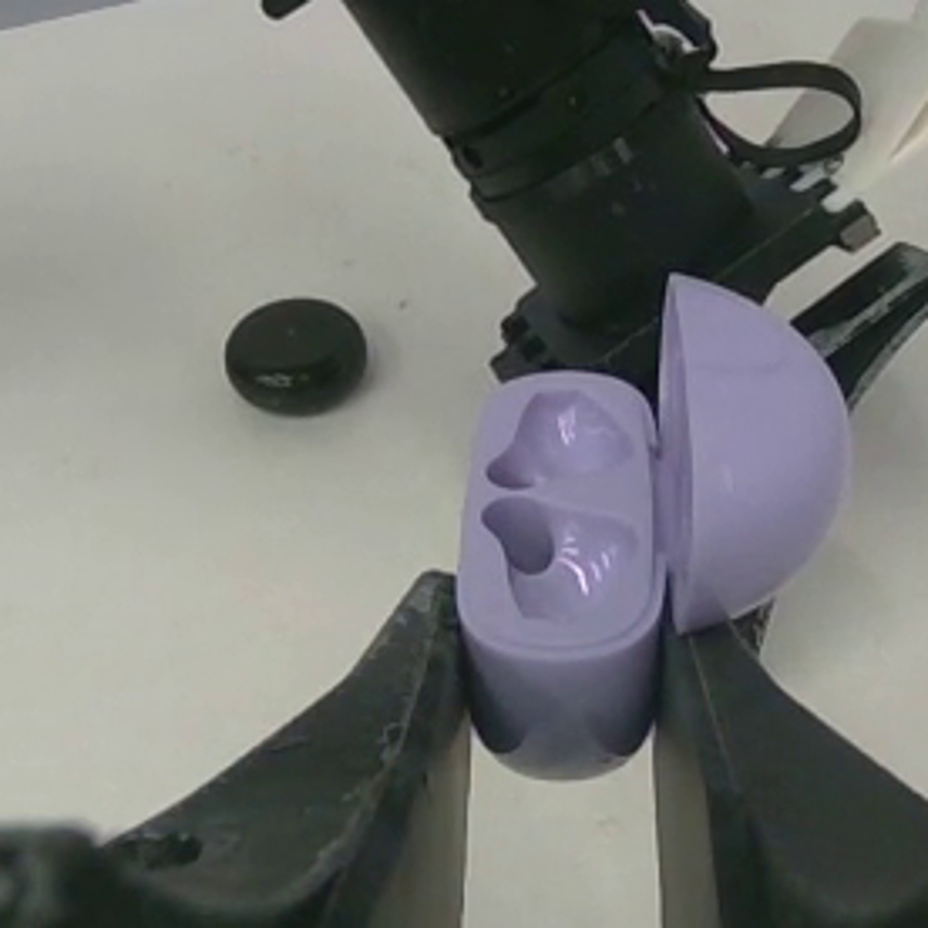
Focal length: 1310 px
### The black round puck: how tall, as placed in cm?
The black round puck stands 2.0 cm high.

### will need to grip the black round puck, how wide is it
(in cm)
The black round puck measures 4.7 cm across.

